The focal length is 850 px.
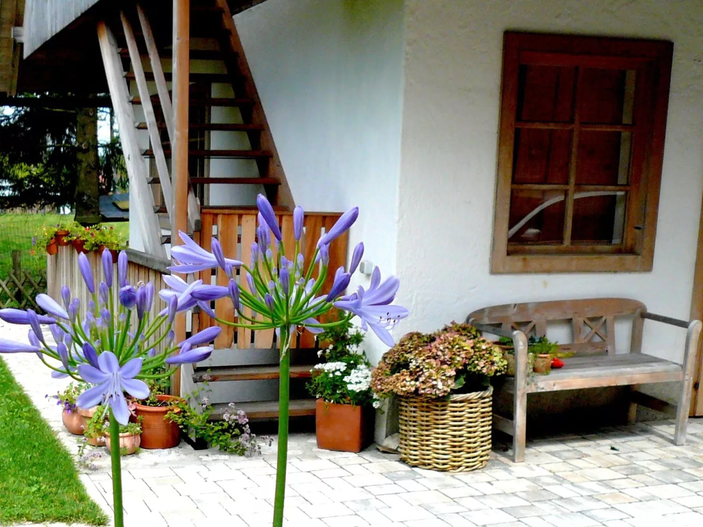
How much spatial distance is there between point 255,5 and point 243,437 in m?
4.06

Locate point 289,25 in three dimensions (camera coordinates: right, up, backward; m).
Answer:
(-0.53, 2.04, -7.29)

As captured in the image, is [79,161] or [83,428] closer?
[83,428]

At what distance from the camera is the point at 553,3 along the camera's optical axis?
5696 millimetres

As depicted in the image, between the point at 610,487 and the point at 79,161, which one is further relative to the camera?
the point at 79,161

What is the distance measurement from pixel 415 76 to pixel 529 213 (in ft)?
4.38

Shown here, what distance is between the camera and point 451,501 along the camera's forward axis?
4718mm

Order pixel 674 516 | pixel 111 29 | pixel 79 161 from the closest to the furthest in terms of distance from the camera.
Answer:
1. pixel 674 516
2. pixel 111 29
3. pixel 79 161

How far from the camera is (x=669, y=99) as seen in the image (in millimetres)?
6114

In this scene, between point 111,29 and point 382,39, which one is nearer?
point 382,39

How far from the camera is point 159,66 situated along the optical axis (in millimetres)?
6366

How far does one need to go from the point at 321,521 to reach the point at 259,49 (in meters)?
4.89

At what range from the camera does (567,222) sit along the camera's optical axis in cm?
608

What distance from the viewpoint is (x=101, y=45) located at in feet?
24.5

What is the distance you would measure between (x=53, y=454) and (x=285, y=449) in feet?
12.9

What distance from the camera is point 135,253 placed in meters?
6.43

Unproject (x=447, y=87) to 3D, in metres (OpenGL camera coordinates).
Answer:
(0.63, 1.15, -5.56)

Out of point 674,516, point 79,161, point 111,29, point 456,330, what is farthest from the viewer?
point 79,161

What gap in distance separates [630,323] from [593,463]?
1245mm

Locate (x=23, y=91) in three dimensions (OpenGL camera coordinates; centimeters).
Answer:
(-449, 235, -1155)

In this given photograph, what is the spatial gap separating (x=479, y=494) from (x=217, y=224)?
2417 millimetres

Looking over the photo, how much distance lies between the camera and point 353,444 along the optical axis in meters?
5.58

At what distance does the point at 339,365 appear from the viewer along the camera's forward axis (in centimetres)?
569
